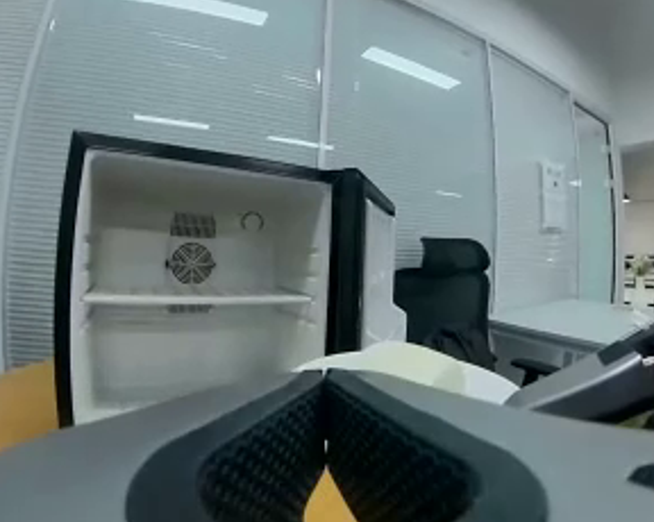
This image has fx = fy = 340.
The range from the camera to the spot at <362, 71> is 130 cm.
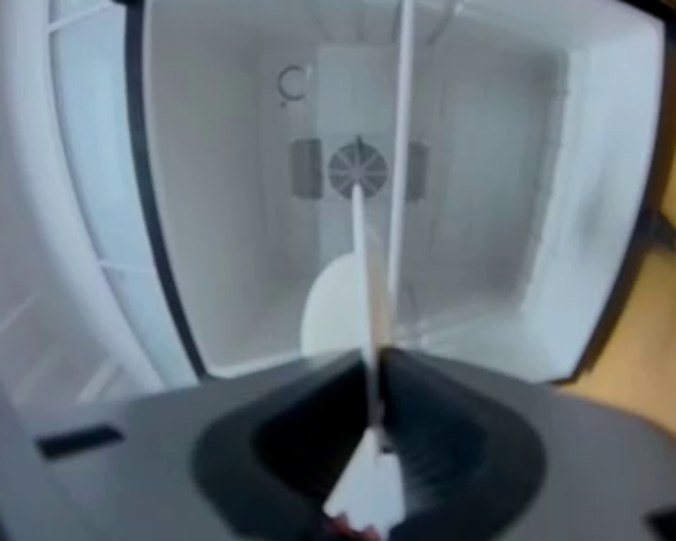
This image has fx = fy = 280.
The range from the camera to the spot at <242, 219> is 34 cm.
